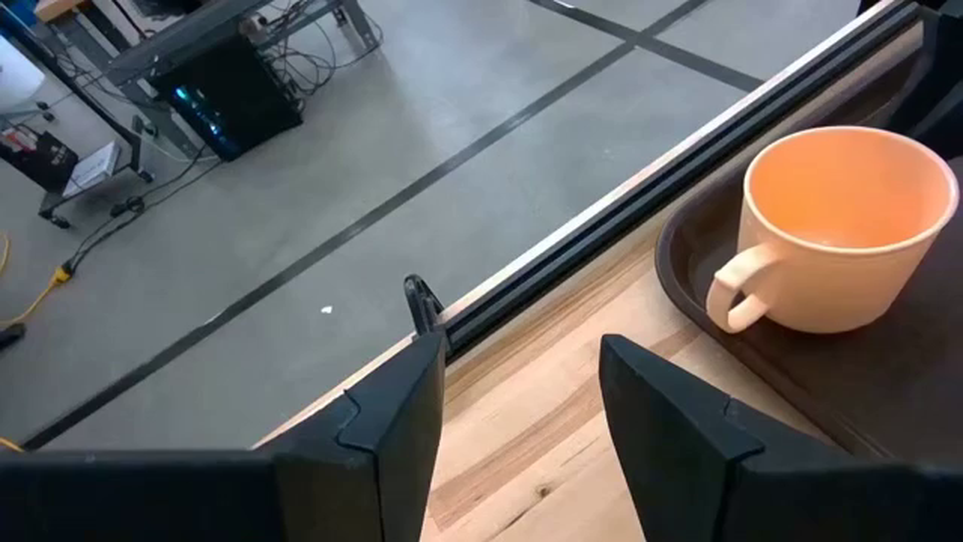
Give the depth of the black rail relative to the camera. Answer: 38 centimeters
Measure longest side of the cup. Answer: 12 centimeters
